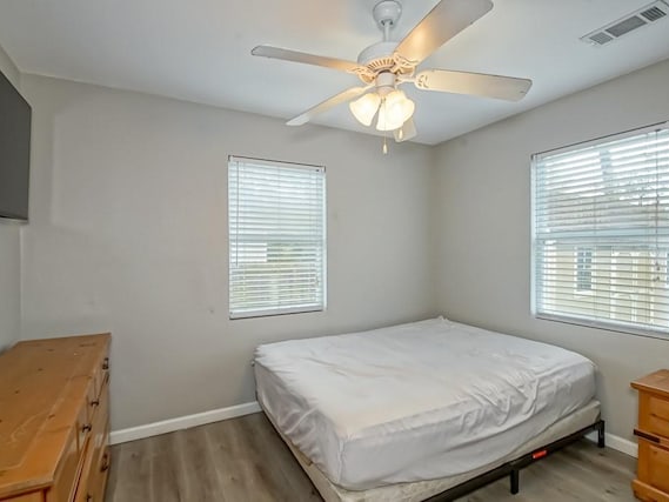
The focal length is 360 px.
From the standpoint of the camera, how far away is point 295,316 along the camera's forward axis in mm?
3324

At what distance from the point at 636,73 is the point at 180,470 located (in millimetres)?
3968

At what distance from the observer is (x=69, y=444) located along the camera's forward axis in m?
1.14

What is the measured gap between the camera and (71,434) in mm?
1152

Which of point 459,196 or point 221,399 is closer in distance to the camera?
point 221,399

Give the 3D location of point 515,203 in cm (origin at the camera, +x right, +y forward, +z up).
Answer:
(162, 324, 42)

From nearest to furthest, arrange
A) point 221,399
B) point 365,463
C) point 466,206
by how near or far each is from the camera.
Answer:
point 365,463 → point 221,399 → point 466,206

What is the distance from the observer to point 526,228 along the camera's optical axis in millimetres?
3155

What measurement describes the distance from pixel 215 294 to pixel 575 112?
316 centimetres

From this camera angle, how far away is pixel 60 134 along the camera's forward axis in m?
2.50

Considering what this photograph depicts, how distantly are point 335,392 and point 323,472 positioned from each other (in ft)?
1.25

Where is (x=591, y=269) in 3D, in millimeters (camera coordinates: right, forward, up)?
(1939, 2717, -142)

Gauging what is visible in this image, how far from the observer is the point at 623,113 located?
249 cm

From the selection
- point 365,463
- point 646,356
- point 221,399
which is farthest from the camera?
point 221,399

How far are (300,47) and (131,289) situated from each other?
205 cm

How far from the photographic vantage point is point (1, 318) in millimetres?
2081

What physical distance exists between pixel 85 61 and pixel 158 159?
2.39 feet

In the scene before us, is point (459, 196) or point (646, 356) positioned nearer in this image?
point (646, 356)

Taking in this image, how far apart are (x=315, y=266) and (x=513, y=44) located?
2.27m

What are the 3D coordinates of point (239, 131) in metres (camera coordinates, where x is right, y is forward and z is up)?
(-0.80, 3.08, 1.01)

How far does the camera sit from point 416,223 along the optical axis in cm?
404

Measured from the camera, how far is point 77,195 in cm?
255
